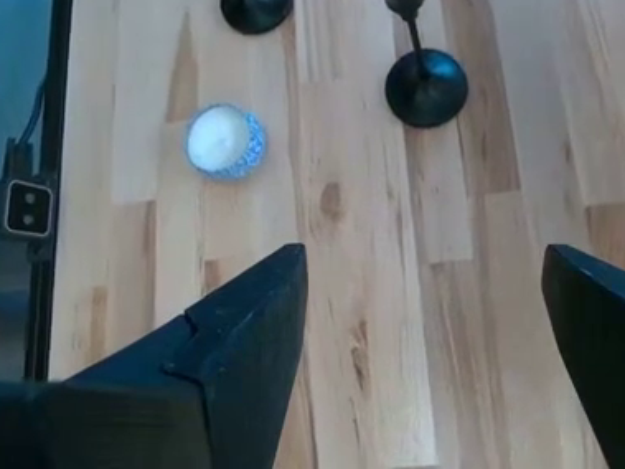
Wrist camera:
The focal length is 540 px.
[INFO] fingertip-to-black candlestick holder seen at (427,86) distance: 34 centimeters
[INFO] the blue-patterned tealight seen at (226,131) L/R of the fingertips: Left
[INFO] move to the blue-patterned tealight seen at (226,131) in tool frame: 14 centimeters left, 7 centimeters down and 33 centimeters forward
